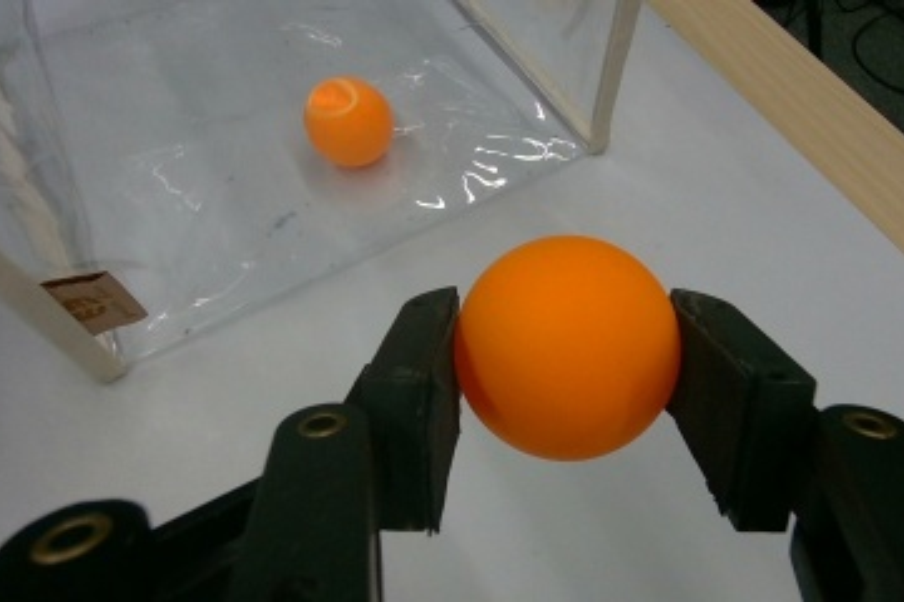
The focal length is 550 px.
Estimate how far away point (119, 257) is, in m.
0.236
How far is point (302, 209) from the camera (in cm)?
25.5
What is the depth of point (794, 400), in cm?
6.2
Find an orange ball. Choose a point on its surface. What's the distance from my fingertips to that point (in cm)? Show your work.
Where the fingertips would meet: at (562, 332), depth ≈ 11.2 cm
Orange ball: at (566, 337), depth ≈ 7.3 cm
Forward = object depth - fingertip depth = 7.3 - 11.2 = -3.9 cm
Right of the fingertips ≈ -0.3 cm
Down from the fingertips ≈ -0.2 cm
Total distance = √(forward² + right² + down²) = √((-3.9)² + (-0.3)² + (-0.2)²) = 3.9 cm
